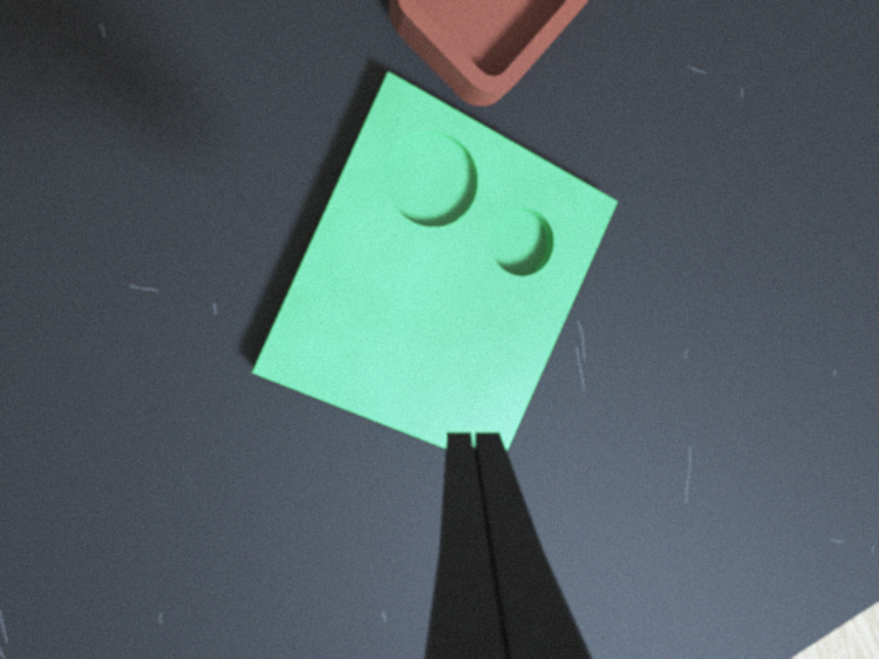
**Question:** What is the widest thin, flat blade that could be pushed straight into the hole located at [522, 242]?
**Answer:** 3.2 cm.

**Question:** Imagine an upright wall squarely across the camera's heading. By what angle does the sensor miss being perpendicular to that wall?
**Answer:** 14°.

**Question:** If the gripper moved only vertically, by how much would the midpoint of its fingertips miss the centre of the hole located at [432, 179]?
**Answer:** 9.0 cm.

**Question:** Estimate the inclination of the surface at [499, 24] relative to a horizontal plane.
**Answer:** 0°.

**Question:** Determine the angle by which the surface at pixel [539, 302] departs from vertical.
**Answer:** 90°.

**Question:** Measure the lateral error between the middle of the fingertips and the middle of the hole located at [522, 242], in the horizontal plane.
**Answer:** 8.6 cm.

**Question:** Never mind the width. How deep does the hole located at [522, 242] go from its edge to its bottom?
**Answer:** 0.8 cm.

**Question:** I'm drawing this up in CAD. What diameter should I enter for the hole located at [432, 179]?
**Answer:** 4.3 cm.

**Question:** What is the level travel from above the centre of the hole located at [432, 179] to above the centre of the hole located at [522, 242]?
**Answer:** 5.1 cm.

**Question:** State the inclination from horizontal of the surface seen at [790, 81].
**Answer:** 0°.

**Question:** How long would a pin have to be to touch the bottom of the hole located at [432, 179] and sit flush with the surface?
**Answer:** 0.6 cm.

